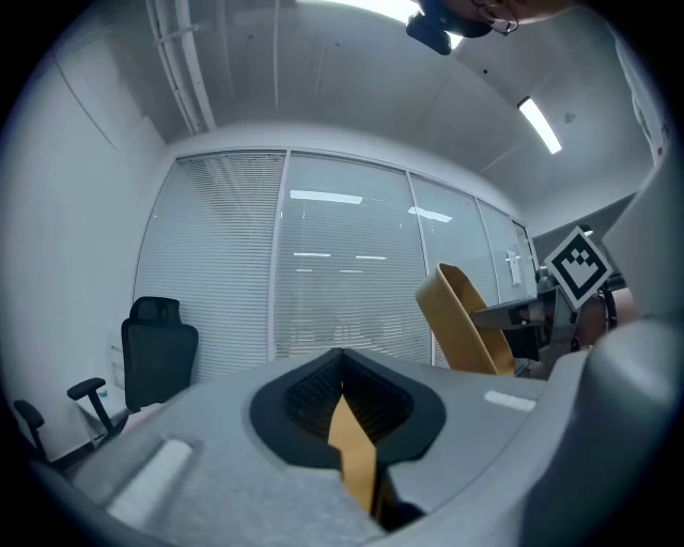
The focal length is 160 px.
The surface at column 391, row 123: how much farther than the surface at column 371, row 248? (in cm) 46.8 centimetres
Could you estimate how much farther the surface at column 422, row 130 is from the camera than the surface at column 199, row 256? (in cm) 88.3 centimetres
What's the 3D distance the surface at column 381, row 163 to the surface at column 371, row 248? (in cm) 88.1 centimetres
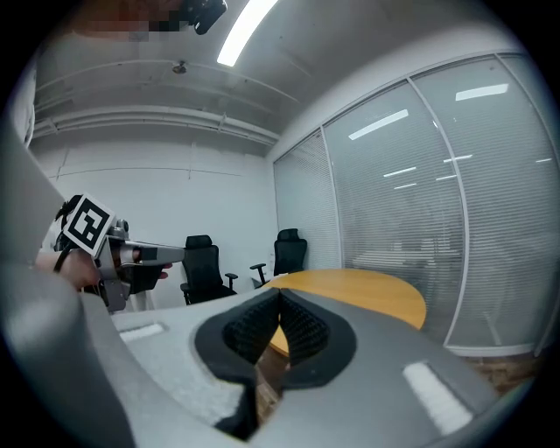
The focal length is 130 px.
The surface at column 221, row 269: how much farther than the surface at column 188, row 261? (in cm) 43.4 centimetres
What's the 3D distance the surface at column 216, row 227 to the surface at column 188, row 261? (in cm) 66.1 centimetres
